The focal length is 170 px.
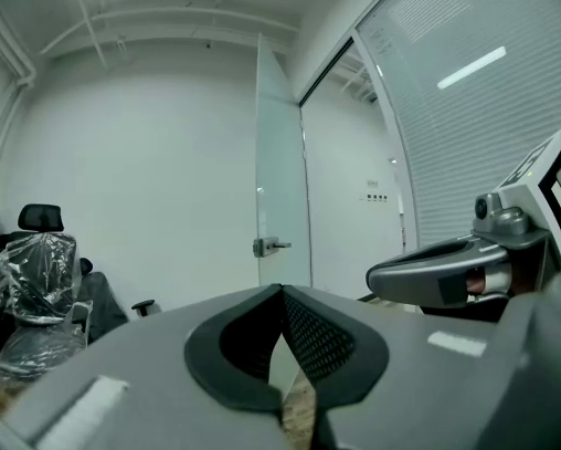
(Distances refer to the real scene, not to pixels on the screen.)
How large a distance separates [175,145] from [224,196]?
2.116ft

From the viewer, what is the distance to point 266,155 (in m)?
0.683

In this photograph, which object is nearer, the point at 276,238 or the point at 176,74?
the point at 276,238

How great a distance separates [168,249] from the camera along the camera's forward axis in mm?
1206

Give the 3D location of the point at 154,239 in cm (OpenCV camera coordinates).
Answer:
(-101.6, 13.4, 116.1)

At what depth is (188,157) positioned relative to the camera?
4.154 ft

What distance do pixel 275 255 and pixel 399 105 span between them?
90.1cm

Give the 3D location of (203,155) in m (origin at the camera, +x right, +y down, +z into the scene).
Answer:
(-0.682, -0.607, 1.316)

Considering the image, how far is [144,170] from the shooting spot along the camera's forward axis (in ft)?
3.663

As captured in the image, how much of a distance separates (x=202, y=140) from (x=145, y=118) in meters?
0.610

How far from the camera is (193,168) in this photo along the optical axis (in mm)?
1287

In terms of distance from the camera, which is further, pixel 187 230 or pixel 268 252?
pixel 187 230

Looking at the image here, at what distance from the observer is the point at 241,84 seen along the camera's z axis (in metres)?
1.435

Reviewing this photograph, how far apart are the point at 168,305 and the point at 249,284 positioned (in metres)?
0.717

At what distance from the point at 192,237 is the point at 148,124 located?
43.81 inches

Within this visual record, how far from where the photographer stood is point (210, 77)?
1.305m

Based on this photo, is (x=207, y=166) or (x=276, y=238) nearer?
(x=276, y=238)

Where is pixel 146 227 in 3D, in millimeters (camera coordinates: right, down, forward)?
(-1078, 38, 1135)

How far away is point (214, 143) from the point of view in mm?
1351

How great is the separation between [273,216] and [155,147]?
4.233 feet

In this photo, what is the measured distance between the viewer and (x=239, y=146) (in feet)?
4.708
